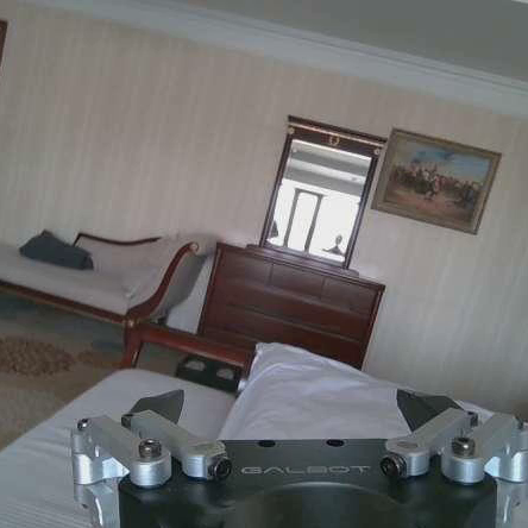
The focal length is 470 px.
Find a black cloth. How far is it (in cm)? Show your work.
Location: (45, 246)
Edge pixels: (27, 242), (90, 257)
Size in the image = sqrt((90 - 27)^2 + (257 - 242)^2) = 65 px
Real size ≈ 44.7 cm
Distance = focal length * real size / size in the image = 470 * 44.7 / 65 = 323.2 cm
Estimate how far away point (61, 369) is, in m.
2.56
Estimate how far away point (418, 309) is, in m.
3.54
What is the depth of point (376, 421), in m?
1.22
